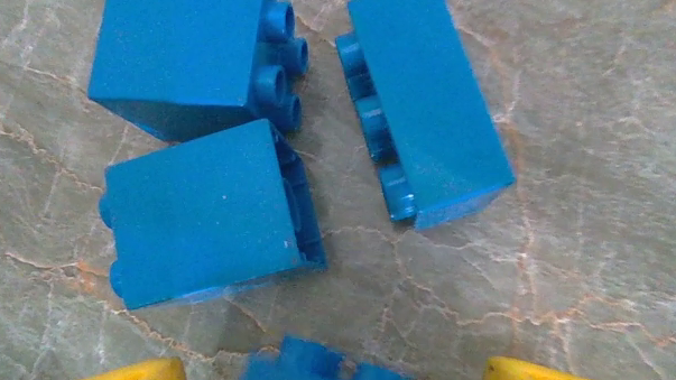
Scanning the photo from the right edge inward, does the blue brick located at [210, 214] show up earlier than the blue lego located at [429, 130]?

no

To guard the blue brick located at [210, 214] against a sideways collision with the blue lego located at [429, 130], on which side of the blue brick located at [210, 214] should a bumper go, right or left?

right

